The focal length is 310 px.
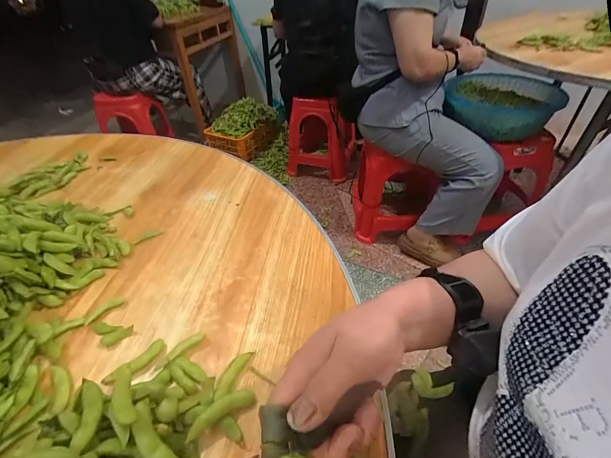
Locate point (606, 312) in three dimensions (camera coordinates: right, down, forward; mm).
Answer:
(183, 51, 189)

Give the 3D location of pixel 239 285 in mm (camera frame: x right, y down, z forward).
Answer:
(-79, 68, 373)

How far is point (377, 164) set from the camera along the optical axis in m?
1.232

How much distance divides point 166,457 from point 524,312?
0.287 metres

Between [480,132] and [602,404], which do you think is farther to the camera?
[480,132]

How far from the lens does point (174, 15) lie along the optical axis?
1.696 metres

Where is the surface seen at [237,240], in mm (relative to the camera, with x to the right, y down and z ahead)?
(-94, 16, 431)

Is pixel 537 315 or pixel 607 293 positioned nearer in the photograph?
pixel 607 293

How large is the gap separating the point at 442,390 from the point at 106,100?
184.9 cm

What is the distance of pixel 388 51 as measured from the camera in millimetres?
989

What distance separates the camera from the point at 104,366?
1.004 ft

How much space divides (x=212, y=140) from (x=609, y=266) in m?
1.879

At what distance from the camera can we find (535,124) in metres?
1.174

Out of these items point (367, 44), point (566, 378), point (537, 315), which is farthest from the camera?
point (367, 44)

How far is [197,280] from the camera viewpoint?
0.381m

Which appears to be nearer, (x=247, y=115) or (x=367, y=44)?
(x=367, y=44)

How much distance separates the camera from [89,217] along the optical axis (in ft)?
1.499

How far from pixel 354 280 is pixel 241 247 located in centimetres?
89.5

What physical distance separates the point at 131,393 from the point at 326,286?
0.211 meters

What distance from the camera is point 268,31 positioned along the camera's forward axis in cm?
187.7

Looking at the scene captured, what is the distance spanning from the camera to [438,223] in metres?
1.175

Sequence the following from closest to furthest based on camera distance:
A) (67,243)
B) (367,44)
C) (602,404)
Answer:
(602,404)
(67,243)
(367,44)

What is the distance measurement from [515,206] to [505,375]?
5.461 ft
